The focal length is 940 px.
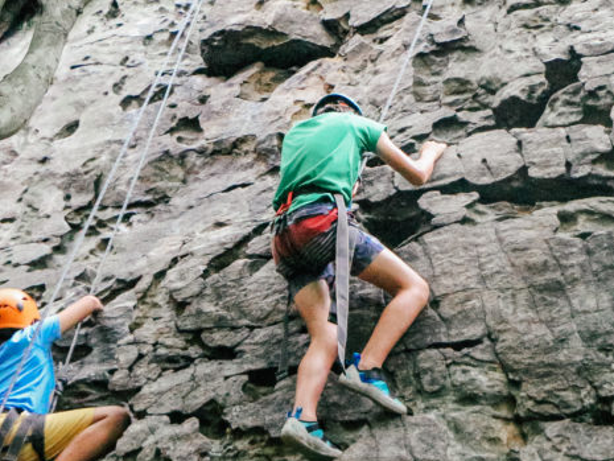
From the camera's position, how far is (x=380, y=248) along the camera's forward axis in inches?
195

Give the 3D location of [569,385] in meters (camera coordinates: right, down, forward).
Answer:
(1.30, 0.76, 4.51)

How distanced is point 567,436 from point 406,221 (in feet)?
5.87

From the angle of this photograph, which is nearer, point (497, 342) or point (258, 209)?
point (497, 342)

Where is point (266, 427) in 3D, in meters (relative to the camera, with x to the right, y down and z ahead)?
(-0.22, 1.05, 4.96)

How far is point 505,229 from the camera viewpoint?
5207mm

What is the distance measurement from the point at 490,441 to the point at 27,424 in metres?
2.58

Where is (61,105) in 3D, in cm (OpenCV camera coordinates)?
(-214, -109, 857)

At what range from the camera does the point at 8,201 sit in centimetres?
782

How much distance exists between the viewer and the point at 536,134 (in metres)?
5.64

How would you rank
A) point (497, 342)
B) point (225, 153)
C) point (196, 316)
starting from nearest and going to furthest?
point (497, 342)
point (196, 316)
point (225, 153)

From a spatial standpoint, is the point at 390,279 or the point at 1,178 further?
the point at 1,178

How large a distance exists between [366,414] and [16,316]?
249 cm

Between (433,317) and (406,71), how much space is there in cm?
241

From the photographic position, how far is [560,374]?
4.56m

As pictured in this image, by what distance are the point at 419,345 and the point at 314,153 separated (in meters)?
1.17

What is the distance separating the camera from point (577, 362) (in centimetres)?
456

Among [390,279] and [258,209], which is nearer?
[390,279]

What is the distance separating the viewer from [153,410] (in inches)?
214

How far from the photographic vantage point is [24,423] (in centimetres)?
530

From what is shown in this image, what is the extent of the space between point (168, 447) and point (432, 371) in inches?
59.2

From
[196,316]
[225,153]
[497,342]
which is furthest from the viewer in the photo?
[225,153]

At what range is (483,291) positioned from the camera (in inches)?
197
